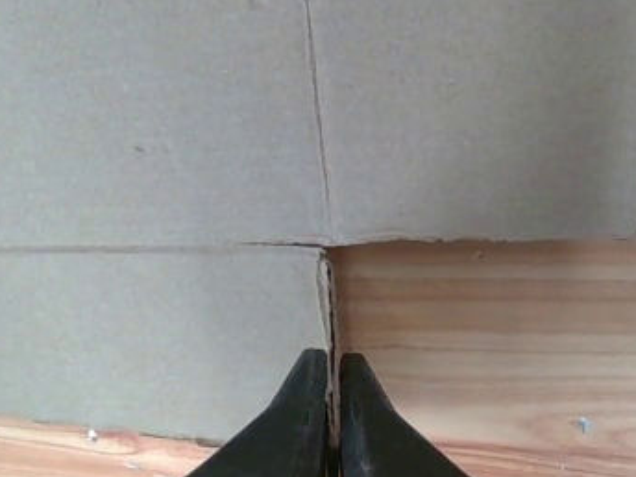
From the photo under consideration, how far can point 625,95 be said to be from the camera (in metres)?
0.140

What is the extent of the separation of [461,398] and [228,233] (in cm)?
7.1

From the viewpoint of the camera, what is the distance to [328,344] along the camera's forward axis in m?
0.178

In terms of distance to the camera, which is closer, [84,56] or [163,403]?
[84,56]

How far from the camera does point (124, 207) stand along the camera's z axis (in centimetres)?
18.4

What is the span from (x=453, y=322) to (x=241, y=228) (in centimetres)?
5.6

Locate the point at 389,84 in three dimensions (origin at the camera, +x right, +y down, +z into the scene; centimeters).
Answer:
(1.5, -3.2, 15.0)

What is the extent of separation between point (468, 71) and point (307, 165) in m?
0.041

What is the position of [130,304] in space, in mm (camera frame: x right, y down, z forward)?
(-51, 18, 195)

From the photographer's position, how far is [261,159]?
0.166m

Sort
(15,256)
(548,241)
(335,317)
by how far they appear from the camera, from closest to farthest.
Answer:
(548,241) < (335,317) < (15,256)

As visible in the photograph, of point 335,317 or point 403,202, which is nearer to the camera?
point 403,202

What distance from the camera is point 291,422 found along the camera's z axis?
10.2 centimetres

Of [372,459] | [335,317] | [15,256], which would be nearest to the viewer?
[372,459]

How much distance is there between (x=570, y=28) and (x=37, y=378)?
177mm

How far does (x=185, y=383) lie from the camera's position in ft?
0.657

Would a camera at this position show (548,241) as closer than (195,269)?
Yes

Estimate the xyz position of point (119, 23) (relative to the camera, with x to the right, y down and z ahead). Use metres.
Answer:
(-0.045, -0.049, 0.167)

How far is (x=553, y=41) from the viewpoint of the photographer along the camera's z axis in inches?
5.46

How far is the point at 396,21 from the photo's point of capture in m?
0.145

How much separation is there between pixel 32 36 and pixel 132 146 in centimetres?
3.5

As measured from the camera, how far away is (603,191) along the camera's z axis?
14.6cm

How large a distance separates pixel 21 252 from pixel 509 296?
132 mm
